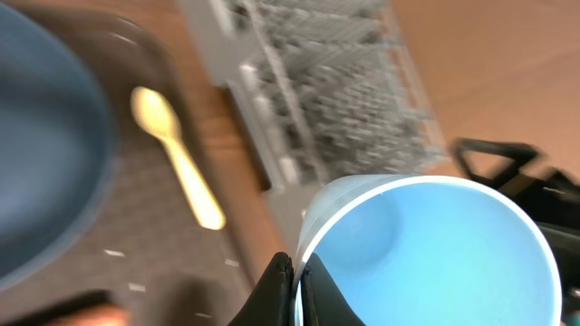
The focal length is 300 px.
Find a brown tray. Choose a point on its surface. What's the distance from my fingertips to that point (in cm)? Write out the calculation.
Where the fingertips would meet: pixel (289, 267), depth ~ 9.5 cm
Brown tray: pixel (178, 263), depth ~ 28.6 cm
Ahead = object depth - fingertip depth = 28.6 - 9.5 = 19.1 cm
Right of the fingertips ~ -11.0 cm
Down from the fingertips ~ 6.3 cm
Total distance = sqrt(ahead**2 + right**2 + down**2) = sqrt(19.1**2 + (-11.0)**2 + 6.3**2) = 22.9 cm
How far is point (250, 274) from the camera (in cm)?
34.4
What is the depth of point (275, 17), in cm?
48.2
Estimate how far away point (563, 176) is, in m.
0.251
